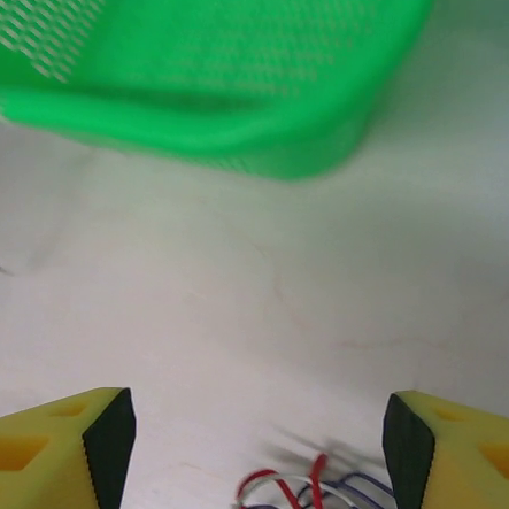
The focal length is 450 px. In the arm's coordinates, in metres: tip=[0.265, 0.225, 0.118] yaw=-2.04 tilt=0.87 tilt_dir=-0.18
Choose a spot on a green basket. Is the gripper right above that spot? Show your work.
Green basket: pixel (244, 71)
Where the gripper would land: (340, 414)
Offset right in the image ≈ -0.045 m
Offset up in the image ≈ 0.188 m
Image right, in the arm's axes = (cos(yaw), sin(yaw)) = (cos(-2.04), sin(-2.04)) = (-0.452, -0.892)
Image up, in the arm's axes = (-sin(yaw), cos(yaw)) = (0.892, -0.452)
Move = offset right × image right + offset up × image up = -0.045 × (-0.452, -0.892) + 0.188 × (0.892, -0.452) = (0.188, -0.045) m
New position = tip + move = (0.265, 0.225) + (0.188, -0.045) = (0.453, 0.180) m
Distance to move = √(0.188² + (-0.045)²) = 0.193 m
Lined up (within 0.02 m)? 0.193 ≥ 0.02, so no
